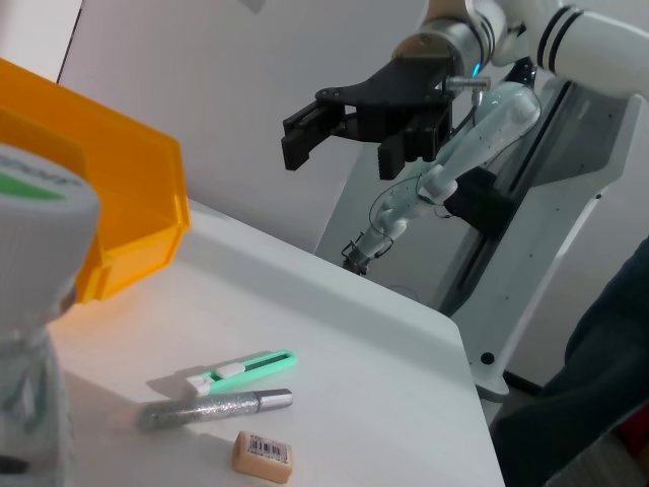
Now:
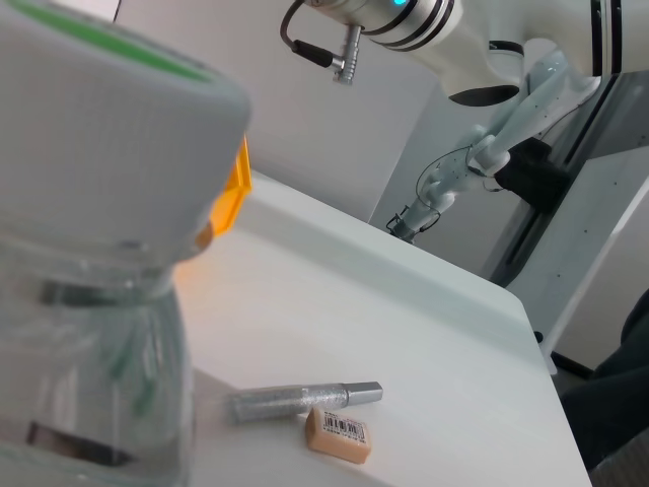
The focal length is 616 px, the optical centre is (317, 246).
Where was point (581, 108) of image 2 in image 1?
[523, 138]
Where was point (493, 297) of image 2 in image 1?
[427, 322]
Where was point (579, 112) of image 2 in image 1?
[522, 142]
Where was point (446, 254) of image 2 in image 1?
[401, 278]
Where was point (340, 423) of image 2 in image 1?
[264, 445]
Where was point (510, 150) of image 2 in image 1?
[457, 179]
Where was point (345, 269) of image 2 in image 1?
[285, 299]
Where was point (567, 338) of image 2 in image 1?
[518, 358]
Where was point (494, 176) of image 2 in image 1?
[443, 203]
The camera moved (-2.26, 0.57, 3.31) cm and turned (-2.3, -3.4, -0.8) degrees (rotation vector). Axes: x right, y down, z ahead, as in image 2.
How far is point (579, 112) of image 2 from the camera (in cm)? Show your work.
Match in image 1: (522, 142)
Lens distortion: small
With the camera's turn undone = (522, 142) rotated by (2.3, 3.4, 0.8) degrees = (567, 117)
Parallax in x = 567 − 579 = -12 px
Pixels from centre = 567 − 317 = 250 px
Depth = (focal length × move right − pixels from centre × move ahead) / parallax = (616 × (-2.26) − 250 × 3.31) / (-12) = (-1392.16 − 827.5) / (-12) = -2219.66 / (-12) = 185.0 cm
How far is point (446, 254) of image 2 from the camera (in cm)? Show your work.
Match in image 1: (401, 278)
Lens distortion: small
With the camera's turn undone = (401, 278) rotated by (2.3, 3.4, 0.8) degrees = (438, 255)
Parallax in x = 438 − 446 = -8 px, too small to triangulate
Depth ≈ 234.8 cm
